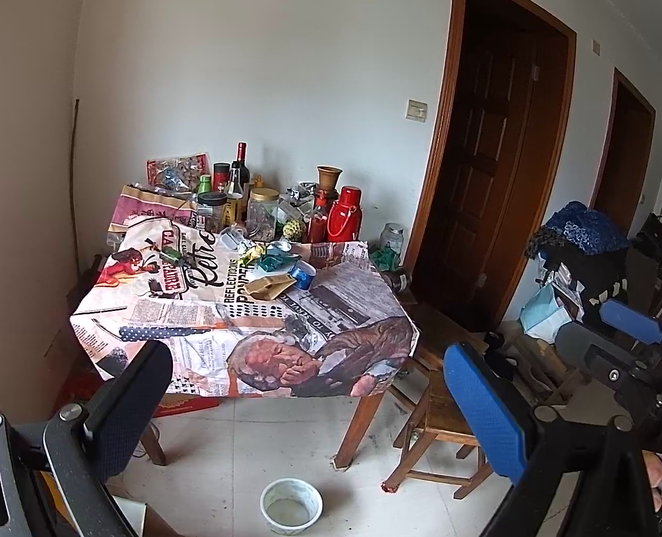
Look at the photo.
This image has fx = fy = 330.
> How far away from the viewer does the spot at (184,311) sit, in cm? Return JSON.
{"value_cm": 63.6}
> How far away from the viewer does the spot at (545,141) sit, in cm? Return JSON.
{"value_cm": 144.1}
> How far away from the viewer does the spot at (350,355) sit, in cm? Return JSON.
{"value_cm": 68.6}
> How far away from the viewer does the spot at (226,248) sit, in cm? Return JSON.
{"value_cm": 90.8}
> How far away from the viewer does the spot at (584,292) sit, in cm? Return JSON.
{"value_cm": 127.7}
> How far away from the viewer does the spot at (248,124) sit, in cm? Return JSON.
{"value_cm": 110.2}
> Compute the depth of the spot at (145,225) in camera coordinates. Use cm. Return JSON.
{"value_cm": 80.8}
